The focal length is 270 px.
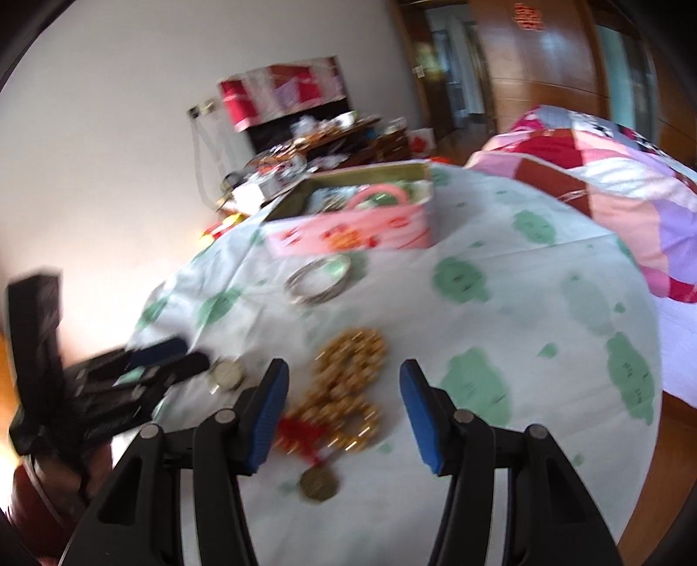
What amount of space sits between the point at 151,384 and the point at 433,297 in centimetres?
21.2

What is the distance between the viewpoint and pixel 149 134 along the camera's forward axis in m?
0.969

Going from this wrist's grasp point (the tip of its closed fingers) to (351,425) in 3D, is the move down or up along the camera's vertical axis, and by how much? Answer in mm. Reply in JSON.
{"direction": "down", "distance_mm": 39}

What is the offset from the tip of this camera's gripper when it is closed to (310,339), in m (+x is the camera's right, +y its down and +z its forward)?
(-0.025, -0.002, 0.083)

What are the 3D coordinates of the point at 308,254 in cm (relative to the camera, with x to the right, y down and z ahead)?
(-3.7, -4.9, 30.7)

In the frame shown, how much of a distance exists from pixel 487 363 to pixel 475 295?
0.062m

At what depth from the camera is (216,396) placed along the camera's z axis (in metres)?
0.190

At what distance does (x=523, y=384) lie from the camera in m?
0.127

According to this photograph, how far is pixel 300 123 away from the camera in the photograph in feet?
4.394

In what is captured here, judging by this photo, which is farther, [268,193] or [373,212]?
[268,193]

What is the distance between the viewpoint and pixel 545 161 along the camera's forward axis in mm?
418

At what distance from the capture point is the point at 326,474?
0.127 metres

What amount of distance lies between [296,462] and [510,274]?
214 millimetres

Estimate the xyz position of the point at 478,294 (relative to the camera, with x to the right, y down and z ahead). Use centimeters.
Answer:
(10.9, -0.2, 19.0)

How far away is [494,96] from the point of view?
1871mm

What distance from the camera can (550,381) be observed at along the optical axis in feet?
0.390

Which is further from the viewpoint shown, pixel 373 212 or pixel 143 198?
pixel 143 198

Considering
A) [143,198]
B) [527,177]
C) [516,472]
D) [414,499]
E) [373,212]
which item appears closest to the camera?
[516,472]

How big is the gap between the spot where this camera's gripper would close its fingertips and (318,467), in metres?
0.064

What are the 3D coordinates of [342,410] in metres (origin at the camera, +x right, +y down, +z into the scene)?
(0.001, 0.067, 0.146)

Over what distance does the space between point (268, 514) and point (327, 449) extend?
0.057 m

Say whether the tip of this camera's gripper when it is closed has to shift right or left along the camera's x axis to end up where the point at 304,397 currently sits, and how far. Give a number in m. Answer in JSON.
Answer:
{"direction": "left", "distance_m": 0.025}

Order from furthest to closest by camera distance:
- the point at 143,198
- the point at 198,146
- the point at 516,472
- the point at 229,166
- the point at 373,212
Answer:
the point at 229,166
the point at 198,146
the point at 143,198
the point at 373,212
the point at 516,472

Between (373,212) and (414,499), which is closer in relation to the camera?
(414,499)

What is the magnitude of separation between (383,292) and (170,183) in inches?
59.25

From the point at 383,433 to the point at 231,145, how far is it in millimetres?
1694

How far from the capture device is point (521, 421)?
0.112 metres
